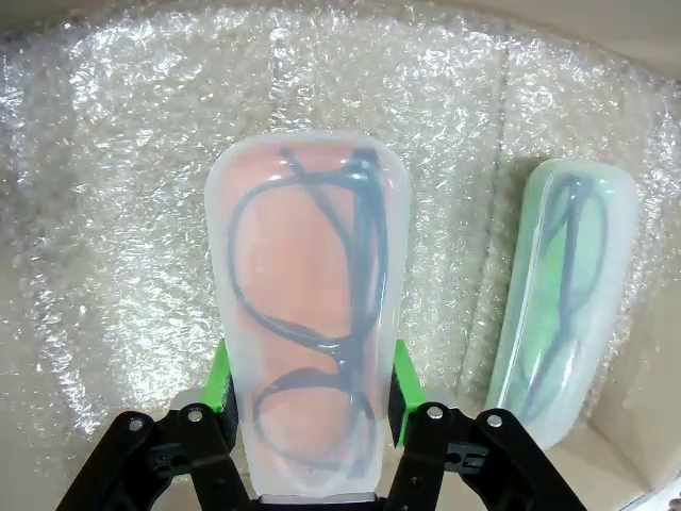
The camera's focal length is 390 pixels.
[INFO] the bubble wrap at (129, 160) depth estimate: 13 cm
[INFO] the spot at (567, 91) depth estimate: 14 cm
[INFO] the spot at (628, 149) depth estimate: 16 cm
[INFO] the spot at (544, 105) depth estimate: 15 cm
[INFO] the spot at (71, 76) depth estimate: 12 cm
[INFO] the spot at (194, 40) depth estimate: 12 cm
